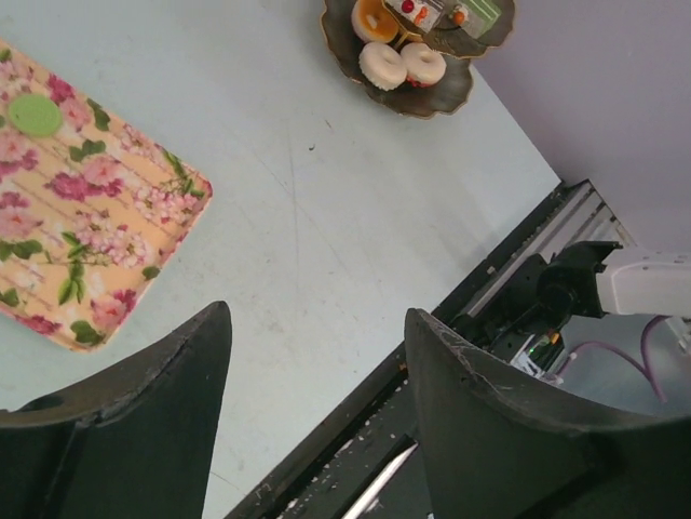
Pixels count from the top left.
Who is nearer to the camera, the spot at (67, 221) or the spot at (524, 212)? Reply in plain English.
Of the spot at (67, 221) and the spot at (524, 212), the camera is closer to the spot at (67, 221).
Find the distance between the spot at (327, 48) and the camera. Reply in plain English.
Seen from the camera, the spot at (327, 48) lies at a depth of 597 millimeters.
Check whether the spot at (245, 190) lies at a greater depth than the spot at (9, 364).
yep
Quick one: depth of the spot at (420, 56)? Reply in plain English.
In this image, the depth of the spot at (420, 56) is roughly 660 millimeters.
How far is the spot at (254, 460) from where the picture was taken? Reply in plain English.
In camera coordinates, the spot at (254, 460) has a depth of 437 millimeters.
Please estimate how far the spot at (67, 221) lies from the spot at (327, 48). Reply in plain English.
Taking depth into account, the spot at (67, 221) and the spot at (327, 48) are 379 millimeters apart.
